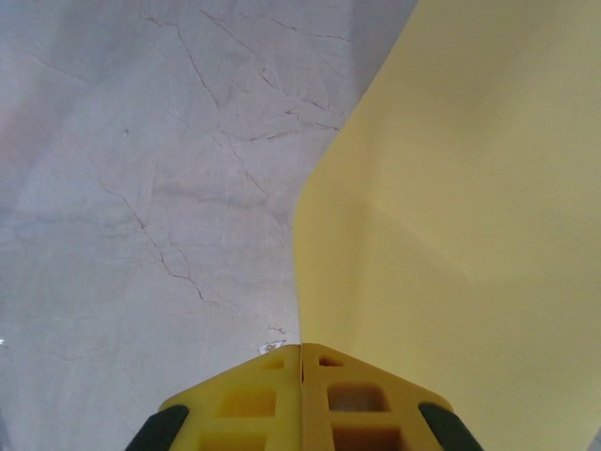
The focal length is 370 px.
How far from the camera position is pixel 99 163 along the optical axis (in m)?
0.201

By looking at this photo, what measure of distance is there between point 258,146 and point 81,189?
12.1cm

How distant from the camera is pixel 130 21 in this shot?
206 mm

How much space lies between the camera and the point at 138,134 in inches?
7.38

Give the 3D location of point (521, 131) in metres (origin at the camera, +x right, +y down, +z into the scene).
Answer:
(0.063, -0.027, 0.103)

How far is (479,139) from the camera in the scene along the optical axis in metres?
0.108

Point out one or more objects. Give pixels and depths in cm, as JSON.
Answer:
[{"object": "sheet", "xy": [451, 188], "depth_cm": 10.9}]

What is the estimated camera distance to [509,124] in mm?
105

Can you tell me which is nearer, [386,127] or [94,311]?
[386,127]

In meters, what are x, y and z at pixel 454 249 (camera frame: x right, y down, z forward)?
(0.045, 0.007, 0.106)

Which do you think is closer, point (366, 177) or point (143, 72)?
point (366, 177)

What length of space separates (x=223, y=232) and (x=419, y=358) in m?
0.087

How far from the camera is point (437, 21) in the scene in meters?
0.119

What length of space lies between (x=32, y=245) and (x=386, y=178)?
0.718ft

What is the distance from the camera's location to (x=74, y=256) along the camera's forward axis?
20.0 cm

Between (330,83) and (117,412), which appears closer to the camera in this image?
(330,83)

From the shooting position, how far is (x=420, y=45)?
121 millimetres

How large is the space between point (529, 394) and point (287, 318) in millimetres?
74
